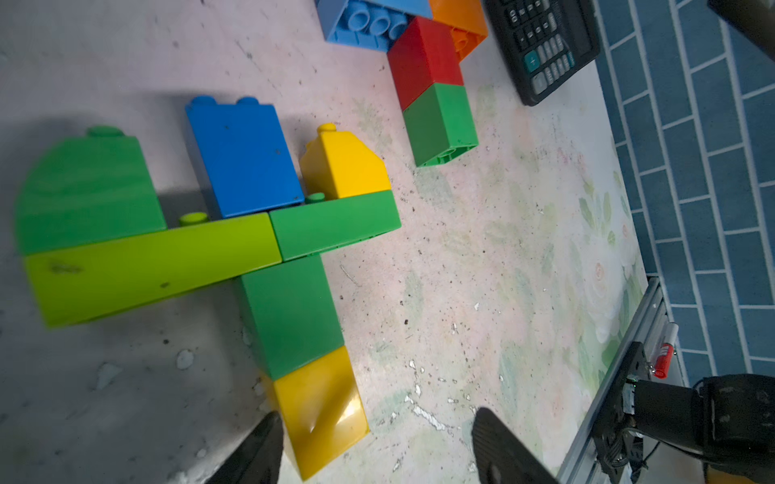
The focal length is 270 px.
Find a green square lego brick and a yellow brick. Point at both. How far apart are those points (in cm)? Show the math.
Green square lego brick: pixel (437, 118), depth ~ 17.0 cm
Yellow brick: pixel (343, 170), depth ~ 12.5 cm
Difference in the image plane ~ 7.0 cm
Depth difference = 17.0 - 12.5 = 4.5 cm
Total distance = sqrt(difference in the image plane**2 + depth difference**2) = sqrt(7.0**2 + 4.5**2) = 8.3 cm
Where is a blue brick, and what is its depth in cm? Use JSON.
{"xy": [243, 163], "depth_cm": 10.0}
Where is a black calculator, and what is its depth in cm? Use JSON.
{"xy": [545, 31], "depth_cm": 28.9}
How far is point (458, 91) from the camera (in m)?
0.178
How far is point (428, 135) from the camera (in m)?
0.179
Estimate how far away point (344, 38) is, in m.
0.166
